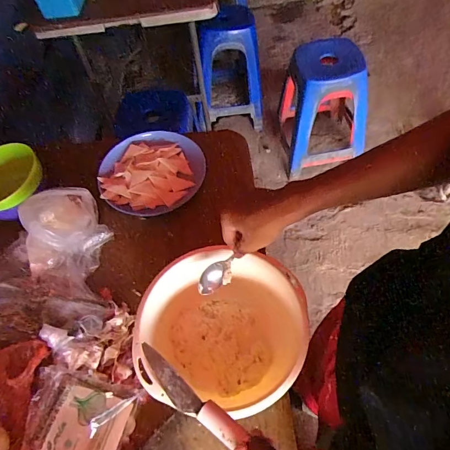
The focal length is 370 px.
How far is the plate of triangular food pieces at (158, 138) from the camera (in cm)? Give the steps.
Edges: (98, 173), (206, 173)
Real size: about 23.2 cm
Size in the image = 206 - 98 = 108 px
Depth = focal length * real size / size in the image = 370 * 23.2 / 108 = 79.5 cm
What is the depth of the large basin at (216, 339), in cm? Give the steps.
Edges: (133, 336), (310, 336)
Real size: about 27.3 cm
Size in the image = 310 - 133 = 177 px
Depth = focal length * real size / size in the image = 370 * 27.3 / 177 = 57.1 cm
